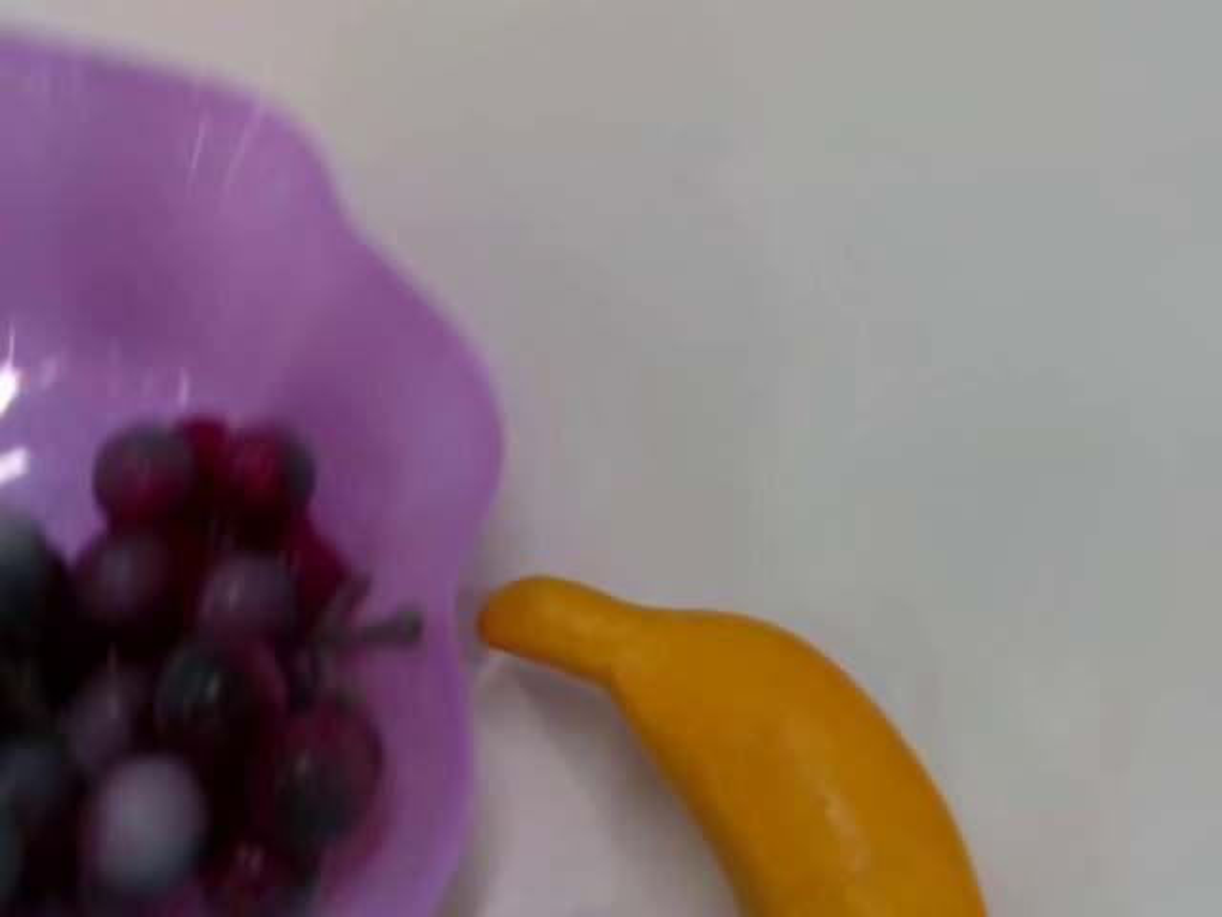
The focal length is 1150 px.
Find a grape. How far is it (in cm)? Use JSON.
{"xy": [146, 816], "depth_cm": 16.2}
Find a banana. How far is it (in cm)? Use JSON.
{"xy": [753, 778], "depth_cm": 17.8}
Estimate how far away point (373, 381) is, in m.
0.215
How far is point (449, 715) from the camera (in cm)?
18.0
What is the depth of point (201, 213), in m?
0.227
